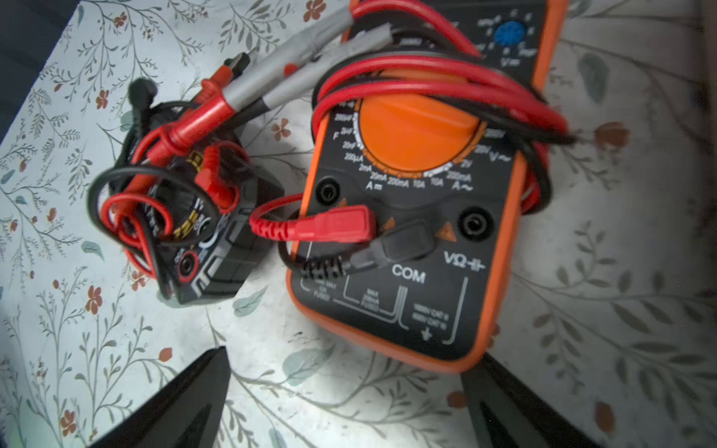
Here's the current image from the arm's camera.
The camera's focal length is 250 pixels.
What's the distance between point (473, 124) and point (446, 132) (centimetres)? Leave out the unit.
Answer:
0.9
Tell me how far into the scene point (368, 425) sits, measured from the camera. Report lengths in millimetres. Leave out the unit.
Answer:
120
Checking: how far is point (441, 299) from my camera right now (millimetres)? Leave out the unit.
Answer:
83
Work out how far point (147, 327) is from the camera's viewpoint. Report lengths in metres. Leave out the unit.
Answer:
0.170
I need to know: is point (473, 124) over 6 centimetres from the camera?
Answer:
yes
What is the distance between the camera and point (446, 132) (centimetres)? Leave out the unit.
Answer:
8.8
